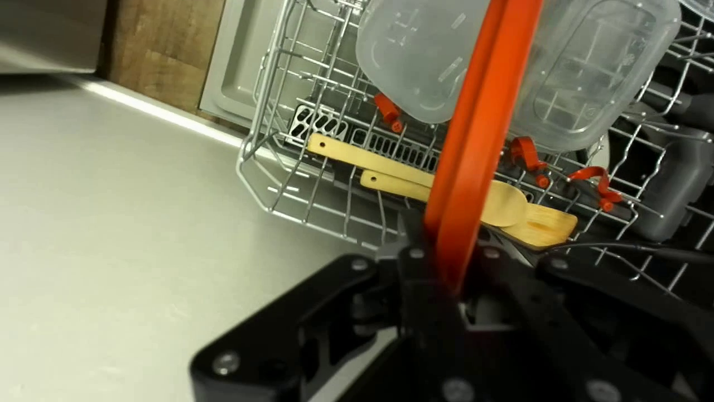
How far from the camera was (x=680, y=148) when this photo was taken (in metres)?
0.517

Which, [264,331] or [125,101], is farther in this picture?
[125,101]

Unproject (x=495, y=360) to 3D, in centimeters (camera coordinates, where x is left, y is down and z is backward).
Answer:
(-2.9, 3.4, -8.7)

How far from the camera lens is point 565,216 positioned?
55.2 centimetres

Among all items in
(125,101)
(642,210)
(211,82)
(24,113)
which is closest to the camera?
(642,210)

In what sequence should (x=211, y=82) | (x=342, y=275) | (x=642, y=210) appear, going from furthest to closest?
(x=211, y=82) → (x=642, y=210) → (x=342, y=275)

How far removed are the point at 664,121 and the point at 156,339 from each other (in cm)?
62.9

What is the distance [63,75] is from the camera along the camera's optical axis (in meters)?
0.915

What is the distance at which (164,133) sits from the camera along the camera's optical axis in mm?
876

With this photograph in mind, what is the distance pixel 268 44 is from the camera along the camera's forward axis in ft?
2.723

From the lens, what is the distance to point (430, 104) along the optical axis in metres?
0.450

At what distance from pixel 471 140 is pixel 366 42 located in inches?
13.43

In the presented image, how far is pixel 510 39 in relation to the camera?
120mm

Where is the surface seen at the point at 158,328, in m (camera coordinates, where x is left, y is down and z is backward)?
(0.179, 0.112, -0.363)

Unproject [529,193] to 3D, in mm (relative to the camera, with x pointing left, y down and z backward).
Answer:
(-227, -11, -549)

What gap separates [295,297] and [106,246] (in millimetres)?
429

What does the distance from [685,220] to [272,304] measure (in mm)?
602

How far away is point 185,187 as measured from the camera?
661 millimetres

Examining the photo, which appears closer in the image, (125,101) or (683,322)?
(683,322)

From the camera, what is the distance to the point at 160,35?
976 millimetres

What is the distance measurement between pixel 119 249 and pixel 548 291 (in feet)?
1.534

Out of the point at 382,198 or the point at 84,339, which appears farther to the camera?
the point at 382,198

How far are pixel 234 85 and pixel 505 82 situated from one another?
81.8 cm
